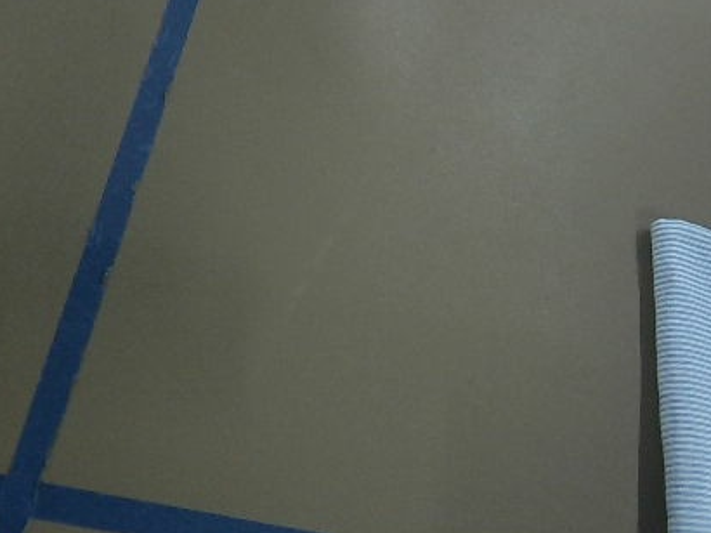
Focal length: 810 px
Q1. Depth estimate for the spot at pixel <640, 313>, please. (Unit: inches) Leave out the unit.
A1. 12.6

Q2. What's the distance to the spot at pixel <184, 488> from the camera position (inches)? Leave out the unit.
A2. 9.8

Q3. Is it the spot at pixel <217, 521> or the spot at pixel <323, 39> that's closer to the camera?
A3. spot at pixel <217, 521>

Q4. what is distance of the spot at pixel <125, 412> to the camera
(Unit: inches) Leave out the unit.
A4. 9.8

Q5. how far away is the spot at pixel <604, 492> from the camera in this shot
(Unit: inches) Leave out the unit.
A5. 11.4

Q6. I'd like the distance from the camera to the spot at pixel <330, 153>. (Unit: inches) Leave out the unit.
A6. 11.7

